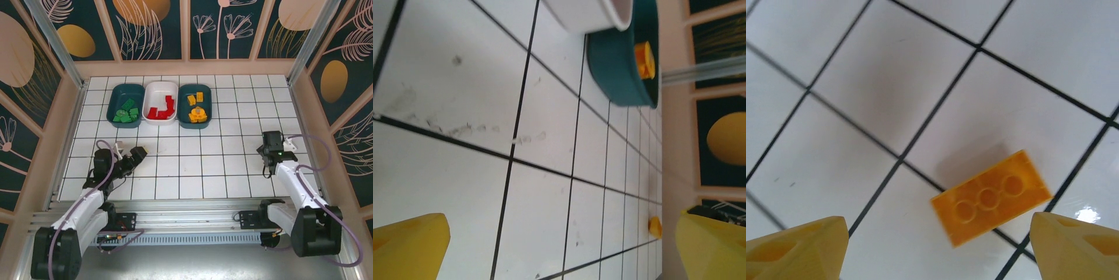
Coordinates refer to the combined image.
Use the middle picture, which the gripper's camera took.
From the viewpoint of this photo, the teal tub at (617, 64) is 11 inches away.
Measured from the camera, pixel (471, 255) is 6 inches away.
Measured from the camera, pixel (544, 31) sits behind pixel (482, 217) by 3 inches.
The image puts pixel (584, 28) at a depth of 10 inches.
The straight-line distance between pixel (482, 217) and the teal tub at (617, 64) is 9 inches.
